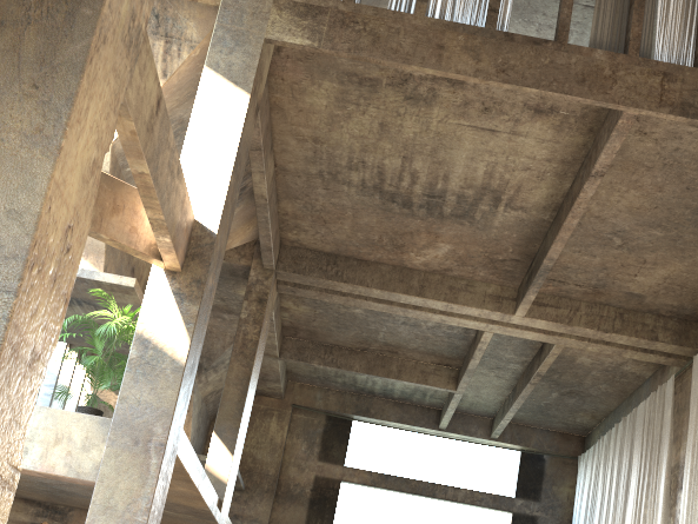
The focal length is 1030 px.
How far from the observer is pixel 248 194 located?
58.1 feet

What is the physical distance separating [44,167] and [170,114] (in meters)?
10.1

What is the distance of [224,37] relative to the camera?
41.4 feet

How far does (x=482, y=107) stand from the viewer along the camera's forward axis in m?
14.1

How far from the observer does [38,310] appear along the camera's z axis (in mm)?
4269

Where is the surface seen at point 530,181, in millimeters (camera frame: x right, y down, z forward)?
(2722, -1186, 15674)

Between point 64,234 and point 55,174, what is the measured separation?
32cm

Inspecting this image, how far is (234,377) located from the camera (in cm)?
1854

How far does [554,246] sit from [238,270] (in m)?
6.35

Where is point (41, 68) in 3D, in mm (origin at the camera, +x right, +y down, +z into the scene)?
(-1254, -779, 4396)

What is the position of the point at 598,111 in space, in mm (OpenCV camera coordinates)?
(3250, -1943, 13673)

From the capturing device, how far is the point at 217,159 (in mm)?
11995

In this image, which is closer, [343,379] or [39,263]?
[39,263]

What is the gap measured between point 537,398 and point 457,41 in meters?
14.4

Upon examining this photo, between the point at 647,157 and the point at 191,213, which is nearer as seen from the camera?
the point at 191,213

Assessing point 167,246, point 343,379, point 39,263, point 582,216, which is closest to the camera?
point 39,263

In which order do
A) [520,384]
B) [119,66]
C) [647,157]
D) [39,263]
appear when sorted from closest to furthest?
[39,263], [119,66], [647,157], [520,384]

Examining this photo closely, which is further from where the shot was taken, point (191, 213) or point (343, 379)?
point (343, 379)

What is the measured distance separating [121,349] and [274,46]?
5.54 metres

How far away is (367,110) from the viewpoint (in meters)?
14.7

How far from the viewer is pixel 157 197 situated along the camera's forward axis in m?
9.77

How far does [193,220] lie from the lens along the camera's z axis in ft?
38.1

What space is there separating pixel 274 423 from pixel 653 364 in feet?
34.5
